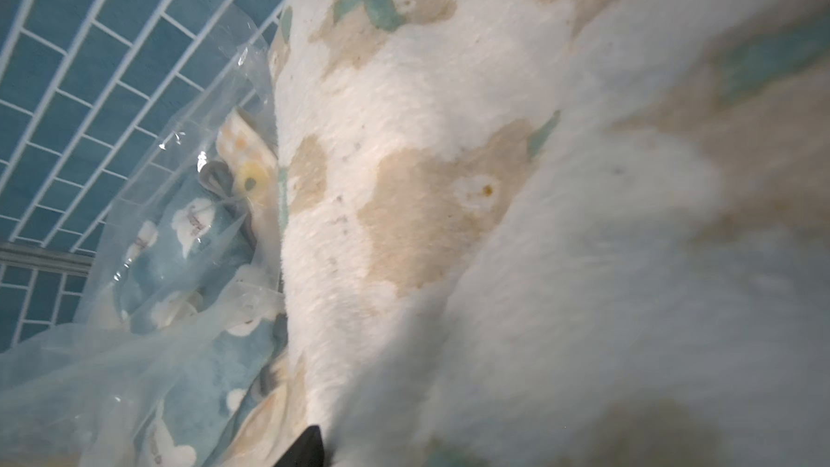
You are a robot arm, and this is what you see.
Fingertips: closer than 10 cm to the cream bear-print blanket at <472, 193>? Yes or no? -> Yes
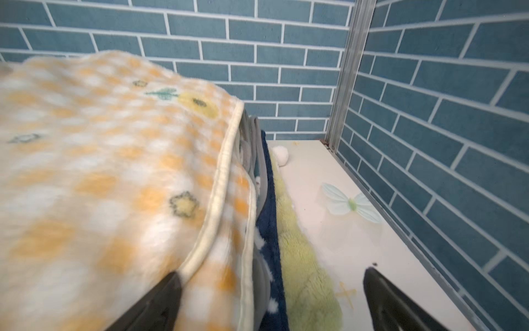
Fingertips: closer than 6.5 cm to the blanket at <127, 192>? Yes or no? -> No
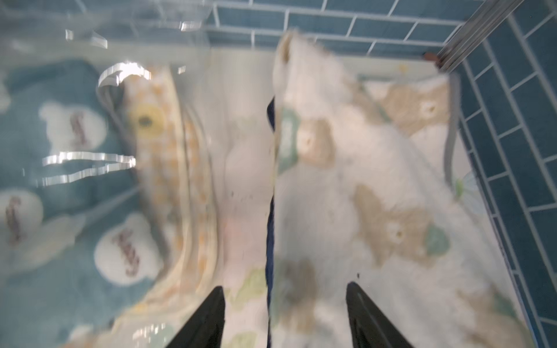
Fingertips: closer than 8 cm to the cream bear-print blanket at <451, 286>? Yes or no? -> No
